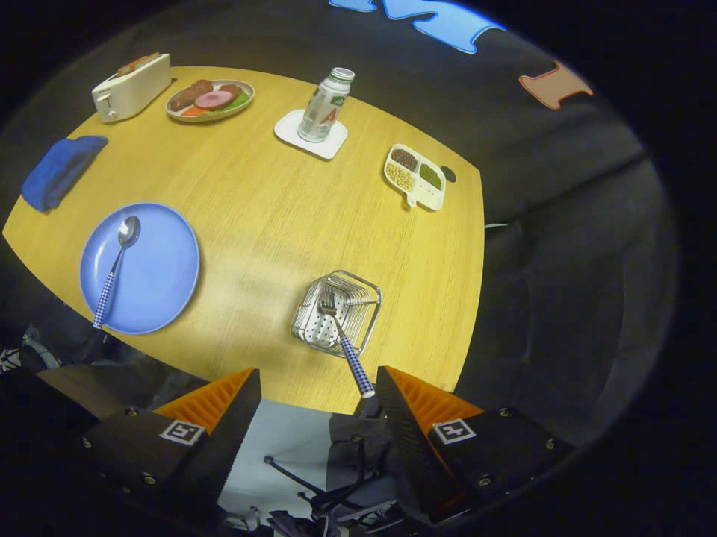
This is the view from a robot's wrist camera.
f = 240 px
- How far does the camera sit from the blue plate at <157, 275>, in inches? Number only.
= 10.1
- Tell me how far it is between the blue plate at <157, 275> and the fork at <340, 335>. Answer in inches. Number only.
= 10.7
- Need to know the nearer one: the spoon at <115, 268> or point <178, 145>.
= spoon at <115, 268>
